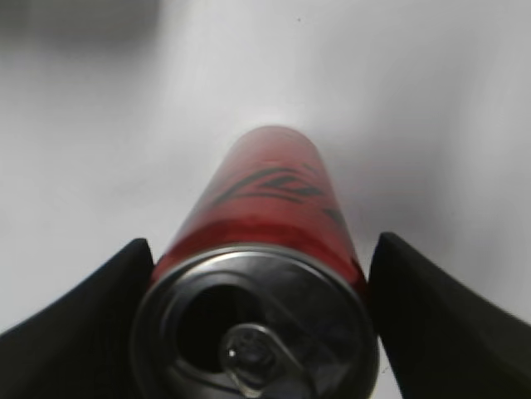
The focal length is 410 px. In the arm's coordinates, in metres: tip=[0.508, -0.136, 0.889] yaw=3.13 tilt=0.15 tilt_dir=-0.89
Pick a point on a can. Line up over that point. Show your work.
Can: at (253, 309)
Going straight down, the gripper lands at: (263, 270)
Gap right in the image ≈ 0.000 m
Gap up in the image ≈ 0.010 m (measured in the arm's xy plane; from this camera angle, the point appears below the landing spot)
Image right, in the arm's axes = (cos(yaw), sin(yaw)) = (cos(3.13), sin(3.13)) = (-1.000, 0.012)
Image up, in the arm's axes = (-sin(yaw), cos(yaw)) = (-0.012, -1.000)
Move = gap right × image right + gap up × image up = 0.000 × (-1.000, 0.012) + 0.010 × (-0.012, -1.000) = (0.000, -0.010) m
New position = tip + move = (0.508, -0.136) + (0.000, -0.010) = (0.508, -0.146) m
Length of the move = √(0.000² + (-0.010)²) = 0.010 m
Lined up already (within 0.02 m)? 0.010 < 0.02, so yes
